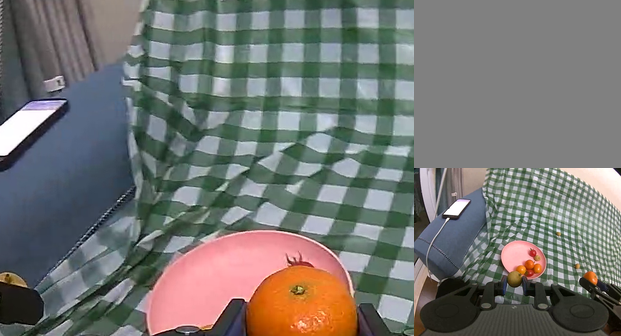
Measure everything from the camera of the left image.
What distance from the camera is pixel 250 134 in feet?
2.36

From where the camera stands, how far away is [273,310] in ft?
0.40

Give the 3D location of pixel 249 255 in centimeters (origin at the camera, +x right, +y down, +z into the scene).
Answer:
(4.5, 9.5, 48.8)

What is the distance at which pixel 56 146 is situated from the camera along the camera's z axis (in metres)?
0.55

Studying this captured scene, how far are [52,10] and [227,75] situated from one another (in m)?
0.59

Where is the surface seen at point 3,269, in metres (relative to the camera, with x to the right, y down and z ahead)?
(-0.220, 0.100, 0.439)

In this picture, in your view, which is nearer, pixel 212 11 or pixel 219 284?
pixel 219 284

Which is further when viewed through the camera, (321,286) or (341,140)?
(341,140)

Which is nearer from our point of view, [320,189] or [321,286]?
[321,286]

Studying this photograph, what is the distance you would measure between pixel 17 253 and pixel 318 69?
524 millimetres

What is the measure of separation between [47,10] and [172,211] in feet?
2.42

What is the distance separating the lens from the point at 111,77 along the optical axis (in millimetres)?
695

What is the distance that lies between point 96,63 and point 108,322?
0.93m

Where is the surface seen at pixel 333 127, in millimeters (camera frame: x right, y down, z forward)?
(196, -65, 686)

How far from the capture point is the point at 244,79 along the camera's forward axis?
0.75 m

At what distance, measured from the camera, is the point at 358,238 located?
0.48 m

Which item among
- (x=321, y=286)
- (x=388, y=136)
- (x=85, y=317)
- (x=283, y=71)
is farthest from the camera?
(x=283, y=71)

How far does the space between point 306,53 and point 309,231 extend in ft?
1.08

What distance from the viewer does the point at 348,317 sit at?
11.8 centimetres

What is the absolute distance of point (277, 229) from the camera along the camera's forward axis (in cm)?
53.8

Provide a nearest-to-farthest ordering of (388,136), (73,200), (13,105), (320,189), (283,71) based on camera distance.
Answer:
(73,200) < (320,189) < (388,136) < (283,71) < (13,105)

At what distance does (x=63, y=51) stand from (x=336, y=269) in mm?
951

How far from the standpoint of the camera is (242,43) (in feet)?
2.46
